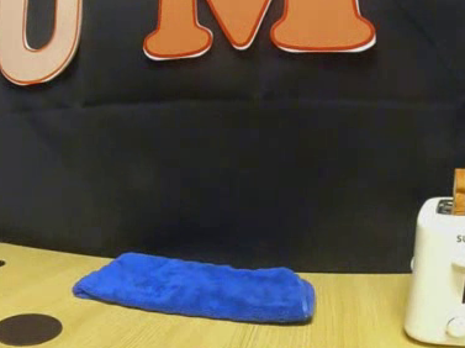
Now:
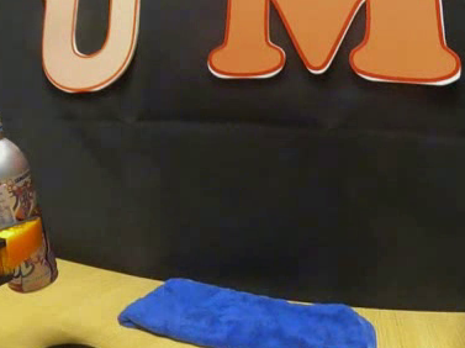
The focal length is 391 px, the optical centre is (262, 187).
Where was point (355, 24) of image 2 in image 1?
[275, 2]
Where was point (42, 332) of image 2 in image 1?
[2, 307]
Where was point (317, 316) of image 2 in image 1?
[258, 279]
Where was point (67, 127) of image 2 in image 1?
[21, 118]
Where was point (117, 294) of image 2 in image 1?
[74, 271]
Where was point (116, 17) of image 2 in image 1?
[62, 13]
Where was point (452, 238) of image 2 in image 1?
[384, 198]
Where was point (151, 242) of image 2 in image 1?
[103, 221]
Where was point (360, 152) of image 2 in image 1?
[287, 121]
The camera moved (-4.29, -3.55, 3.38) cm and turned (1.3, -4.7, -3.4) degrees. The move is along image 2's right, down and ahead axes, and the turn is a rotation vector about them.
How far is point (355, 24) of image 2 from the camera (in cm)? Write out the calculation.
Same point in image 1: (275, 2)
Lens distortion: too large to triangulate
Depth: about 44.1 cm
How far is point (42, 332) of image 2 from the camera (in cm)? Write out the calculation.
Same point in image 1: (2, 307)
Lens distortion: too large to triangulate
Depth: about 41.0 cm
